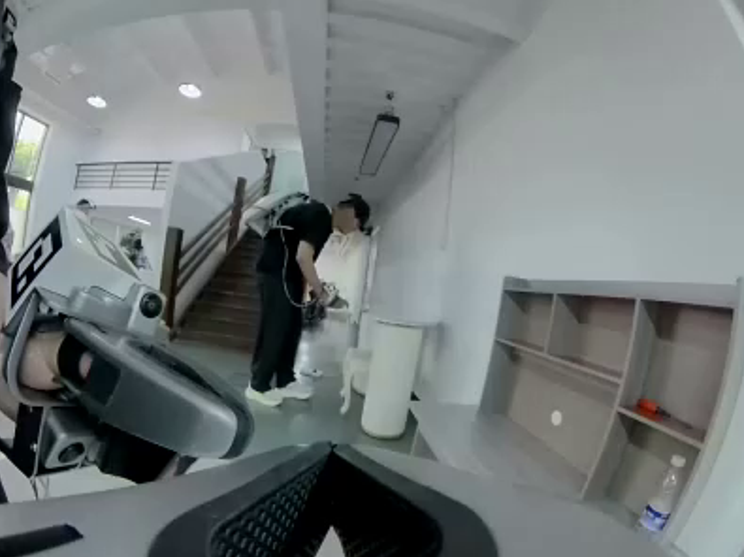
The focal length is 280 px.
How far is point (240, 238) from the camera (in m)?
4.347
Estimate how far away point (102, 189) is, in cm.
488.0
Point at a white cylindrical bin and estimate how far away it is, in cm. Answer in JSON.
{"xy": [396, 339], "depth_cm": 153.7}
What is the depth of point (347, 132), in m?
2.721
